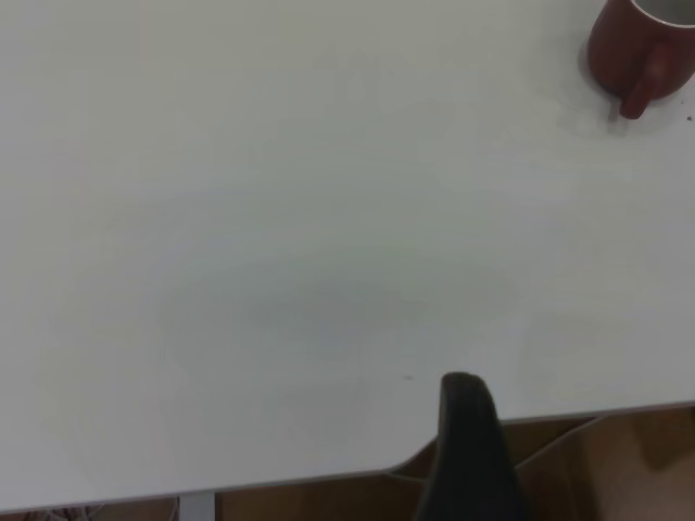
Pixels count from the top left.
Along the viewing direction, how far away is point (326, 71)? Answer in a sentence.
Its depth is about 23.1 inches.
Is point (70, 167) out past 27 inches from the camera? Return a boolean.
false
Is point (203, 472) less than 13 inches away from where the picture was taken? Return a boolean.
false
